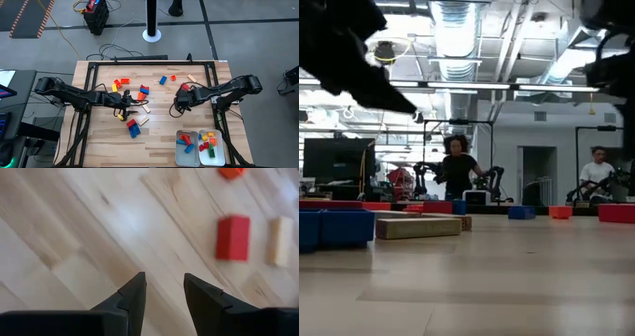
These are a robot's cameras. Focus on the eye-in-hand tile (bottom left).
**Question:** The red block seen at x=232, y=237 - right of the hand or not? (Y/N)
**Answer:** Y

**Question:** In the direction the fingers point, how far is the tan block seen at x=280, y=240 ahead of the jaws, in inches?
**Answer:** 5.0 in

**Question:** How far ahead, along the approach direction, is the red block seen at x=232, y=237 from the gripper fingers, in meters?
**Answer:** 0.093 m

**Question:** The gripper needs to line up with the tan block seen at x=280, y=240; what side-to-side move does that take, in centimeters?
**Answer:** Right 18.4 cm

